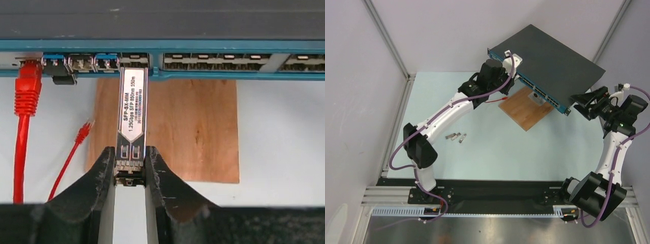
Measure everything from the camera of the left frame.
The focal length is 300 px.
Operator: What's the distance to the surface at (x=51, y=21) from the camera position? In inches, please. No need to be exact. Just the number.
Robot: 6
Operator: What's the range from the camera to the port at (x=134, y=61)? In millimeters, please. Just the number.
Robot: 162
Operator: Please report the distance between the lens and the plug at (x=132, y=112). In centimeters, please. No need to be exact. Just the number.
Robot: 14
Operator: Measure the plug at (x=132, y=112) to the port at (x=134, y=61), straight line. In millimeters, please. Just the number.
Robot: 37
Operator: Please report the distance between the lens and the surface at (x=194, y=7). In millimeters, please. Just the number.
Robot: 156
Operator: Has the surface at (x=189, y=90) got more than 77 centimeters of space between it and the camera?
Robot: No.
